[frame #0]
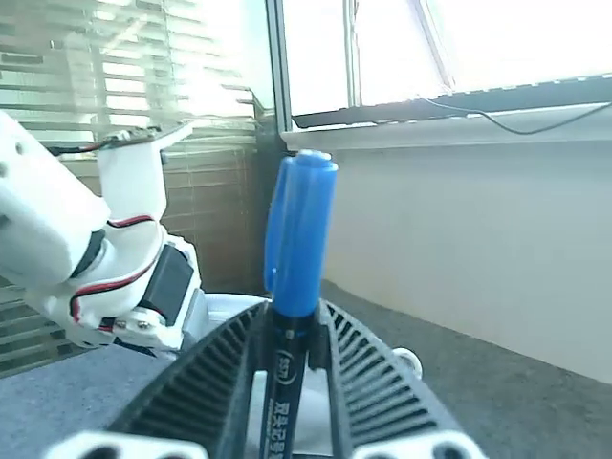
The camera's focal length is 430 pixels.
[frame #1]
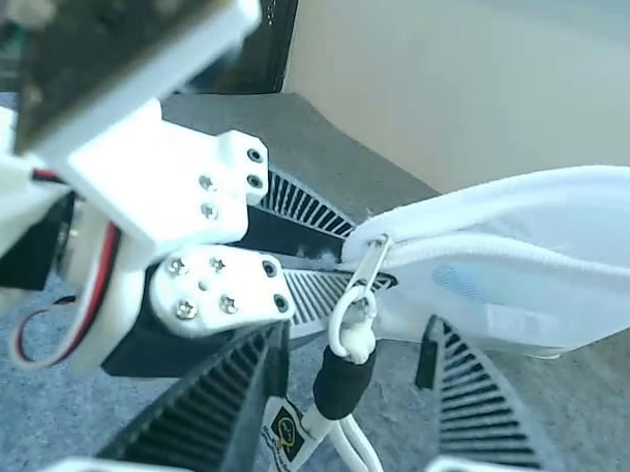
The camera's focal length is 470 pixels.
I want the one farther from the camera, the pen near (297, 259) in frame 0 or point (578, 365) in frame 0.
point (578, 365) in frame 0
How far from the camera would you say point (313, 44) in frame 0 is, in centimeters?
79.5 centimeters
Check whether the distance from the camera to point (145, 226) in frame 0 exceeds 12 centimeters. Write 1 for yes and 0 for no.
1
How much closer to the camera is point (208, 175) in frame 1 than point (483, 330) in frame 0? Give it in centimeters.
39.2 centimeters
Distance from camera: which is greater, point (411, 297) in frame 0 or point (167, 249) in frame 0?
point (411, 297) in frame 0
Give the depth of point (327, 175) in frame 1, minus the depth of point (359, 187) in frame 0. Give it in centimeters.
-10.9 centimeters
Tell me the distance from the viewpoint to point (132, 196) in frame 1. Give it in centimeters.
11.3 centimeters
